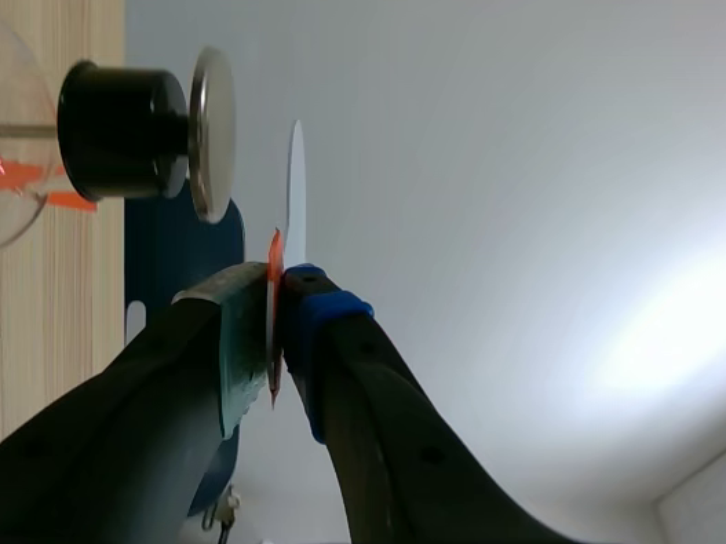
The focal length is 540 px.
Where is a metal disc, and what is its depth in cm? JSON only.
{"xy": [211, 112], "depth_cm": 13.5}
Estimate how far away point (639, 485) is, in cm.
220.8
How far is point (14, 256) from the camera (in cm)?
33.5
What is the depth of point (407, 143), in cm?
115.7
